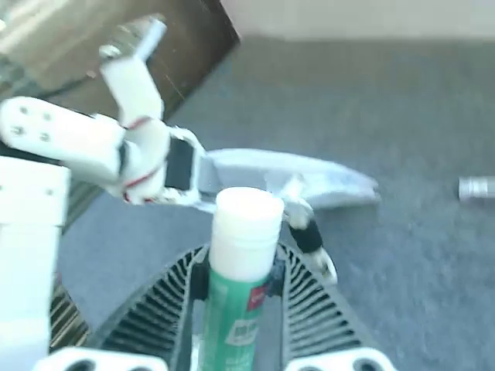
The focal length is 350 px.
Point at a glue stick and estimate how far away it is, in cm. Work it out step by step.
Location: (236, 278)
Edge pixels: (209, 276), (265, 285)
Size in the image = sqrt((265 - 209)**2 + (285 - 276)**2) = 57 px
Actual size ~ 1.9 cm
Depth = focal length * actual size / size in the image = 350 * 1.9 / 57 = 11.7 cm
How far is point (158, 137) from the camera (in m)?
0.242
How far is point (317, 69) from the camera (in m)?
0.578
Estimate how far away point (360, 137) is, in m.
0.449
